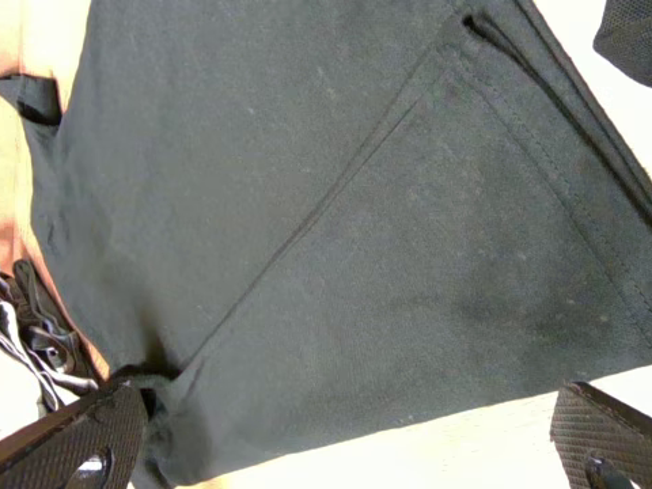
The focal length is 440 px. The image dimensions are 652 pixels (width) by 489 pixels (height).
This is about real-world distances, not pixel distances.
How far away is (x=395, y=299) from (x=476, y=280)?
0.05m

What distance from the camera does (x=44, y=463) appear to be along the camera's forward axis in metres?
0.07

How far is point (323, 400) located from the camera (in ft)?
0.93

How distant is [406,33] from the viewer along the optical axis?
0.566 feet

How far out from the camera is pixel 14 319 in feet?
2.10

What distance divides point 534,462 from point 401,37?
0.623ft

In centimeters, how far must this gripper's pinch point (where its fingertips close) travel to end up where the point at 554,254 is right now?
10.6

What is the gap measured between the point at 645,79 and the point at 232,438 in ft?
1.29

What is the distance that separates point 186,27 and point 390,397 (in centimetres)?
24.7

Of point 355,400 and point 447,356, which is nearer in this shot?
point 447,356

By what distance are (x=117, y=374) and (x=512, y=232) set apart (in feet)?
1.81

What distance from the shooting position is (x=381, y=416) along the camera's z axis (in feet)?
0.82

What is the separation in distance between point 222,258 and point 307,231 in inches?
3.81

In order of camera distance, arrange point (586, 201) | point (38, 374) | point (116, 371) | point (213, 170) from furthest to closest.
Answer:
point (38, 374) → point (116, 371) → point (213, 170) → point (586, 201)

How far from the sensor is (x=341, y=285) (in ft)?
0.79

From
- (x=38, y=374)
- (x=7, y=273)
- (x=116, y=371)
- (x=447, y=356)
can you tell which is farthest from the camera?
(x=7, y=273)

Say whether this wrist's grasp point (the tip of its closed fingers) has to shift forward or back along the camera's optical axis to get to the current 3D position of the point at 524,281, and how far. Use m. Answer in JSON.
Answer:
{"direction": "forward", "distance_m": 0.073}

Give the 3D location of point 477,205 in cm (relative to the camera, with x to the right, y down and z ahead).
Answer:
(6.1, -1.5, 17.3)

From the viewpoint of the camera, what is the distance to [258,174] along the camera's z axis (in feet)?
0.86

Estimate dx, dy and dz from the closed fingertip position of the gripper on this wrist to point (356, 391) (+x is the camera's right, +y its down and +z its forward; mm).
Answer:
(14, 52, 163)

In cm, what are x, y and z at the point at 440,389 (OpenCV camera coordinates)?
(5.6, 7.1, 21.3)

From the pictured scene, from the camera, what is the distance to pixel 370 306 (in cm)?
23.0

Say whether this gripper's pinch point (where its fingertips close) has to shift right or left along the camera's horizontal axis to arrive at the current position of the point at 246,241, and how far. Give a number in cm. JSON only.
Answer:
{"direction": "left", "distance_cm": 5.6}

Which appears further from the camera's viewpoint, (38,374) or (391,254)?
(38,374)

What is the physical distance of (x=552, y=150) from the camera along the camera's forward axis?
0.15 metres

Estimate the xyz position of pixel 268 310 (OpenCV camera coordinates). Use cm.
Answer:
(-3.8, 4.4, 29.7)

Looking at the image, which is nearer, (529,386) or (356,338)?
(529,386)
